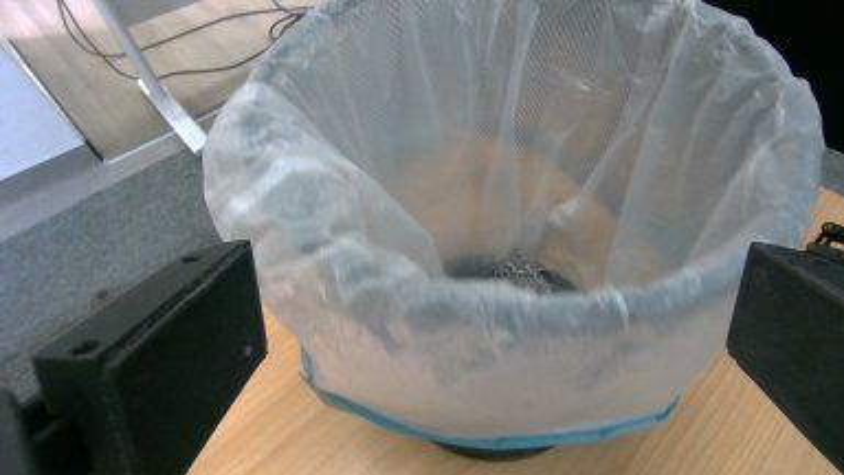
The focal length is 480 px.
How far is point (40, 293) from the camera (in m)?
1.189
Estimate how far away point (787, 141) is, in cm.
18.4
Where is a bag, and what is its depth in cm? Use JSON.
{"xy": [517, 218], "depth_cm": 39.4}
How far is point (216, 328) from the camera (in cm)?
7.9
